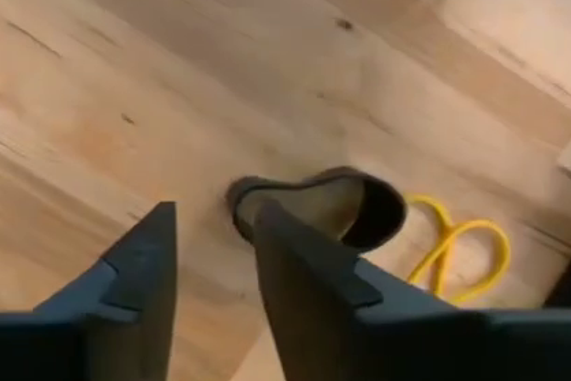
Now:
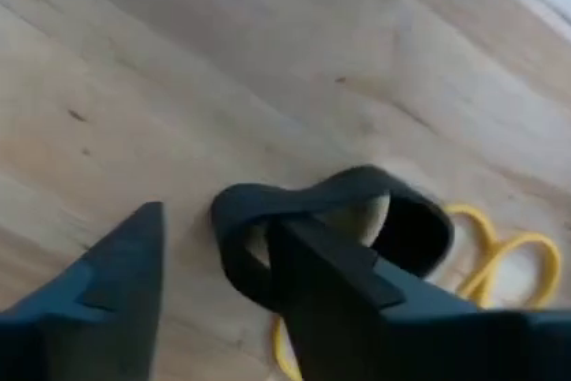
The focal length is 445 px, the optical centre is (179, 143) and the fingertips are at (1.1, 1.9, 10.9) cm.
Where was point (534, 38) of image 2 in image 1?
[478, 66]
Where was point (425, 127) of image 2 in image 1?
[388, 133]
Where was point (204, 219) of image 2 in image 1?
[223, 199]
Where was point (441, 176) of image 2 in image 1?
[404, 172]
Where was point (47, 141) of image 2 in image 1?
[110, 139]
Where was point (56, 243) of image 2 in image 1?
[118, 216]
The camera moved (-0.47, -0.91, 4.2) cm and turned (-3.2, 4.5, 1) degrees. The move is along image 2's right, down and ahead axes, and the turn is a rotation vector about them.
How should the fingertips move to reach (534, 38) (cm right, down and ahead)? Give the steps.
Match in image 1: (478, 66)
Lens distortion: small
Without the rotation = (478, 66) rotated by (3.2, -4.5, -1) degrees = (431, 40)
Parallax in x = 431 - 534 = -103 px
Pixels from centre = 431 - 179 = 252 px
Depth = (focal length * move right - pixels from centre * move ahead) / parallax = (445 * (-0.47) - 252 * 4.2) / (-103) = (-209.15 - 1058.4) / (-103) = -1267.55 / (-103) = 12.3 cm
Right of the camera = (x - centre x) * depth / focal length = (534 - 179) * 12.3 / 445 = 9.8 cm
Down from the camera = (y - centre y) * depth / focal length = (38 - 143) * 12.3 / 445 = -2.9 cm
From the fingertips = (right, down, depth) - fingertips = (9.8, -2.9, 12.3) - (1.1, 1.9, 10.9) = (8.7, -4.8, 1.4) cm
Between the fingers? no
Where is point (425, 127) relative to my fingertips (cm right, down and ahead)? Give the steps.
Match in image 1: (388, 133)
Lens distortion: small
Without the rotation = (388, 133) rotated by (3.2, -4.5, -1) degrees = (347, 106)
Parallax in x = 347 - 425 = -78 px
Pixels from centre = 347 - 179 = 168 px
Depth = (focal length * move right - pixels from centre * move ahead) / parallax = (445 * (-0.47) - 168 * 4.2) / (-78) = (-209.15 - 705.6) / (-78) = -914.75 / (-78) = 11.7 cm
Right of the camera = (x - centre x) * depth / focal length = (425 - 179) * 11.7 / 445 = 6.5 cm
Down from the camera = (y - centre y) * depth / focal length = (127 - 143) * 11.7 / 445 = -0.4 cm
From the fingertips = (right, down, depth) - fingertips = (6.5, -0.4, 11.7) - (1.1, 1.9, 10.9) = (5.4, -2.3, 0.8) cm
Between the fingers? no
